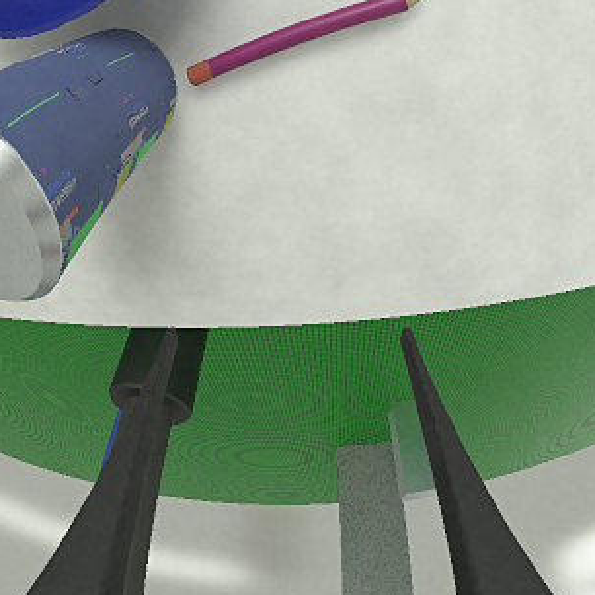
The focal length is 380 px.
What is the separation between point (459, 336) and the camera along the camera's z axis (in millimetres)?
1595

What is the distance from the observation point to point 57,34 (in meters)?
0.131

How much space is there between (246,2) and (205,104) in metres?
0.055

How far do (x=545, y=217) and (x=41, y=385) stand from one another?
2.728 meters

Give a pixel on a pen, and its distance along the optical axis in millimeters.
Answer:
(303, 34), 133 millimeters

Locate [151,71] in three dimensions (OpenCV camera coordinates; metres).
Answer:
(-0.062, -0.091, 0.128)

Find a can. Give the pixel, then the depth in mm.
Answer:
[34,158], 69 mm

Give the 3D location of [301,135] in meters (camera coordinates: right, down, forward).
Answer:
(0.002, -0.082, 0.179)

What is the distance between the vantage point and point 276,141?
7.15 inches

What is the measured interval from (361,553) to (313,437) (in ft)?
2.734

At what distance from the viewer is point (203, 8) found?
0.130 meters

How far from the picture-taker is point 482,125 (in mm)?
173

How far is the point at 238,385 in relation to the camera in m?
1.857

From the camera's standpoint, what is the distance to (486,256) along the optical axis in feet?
0.792

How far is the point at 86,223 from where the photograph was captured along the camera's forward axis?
3.84 inches
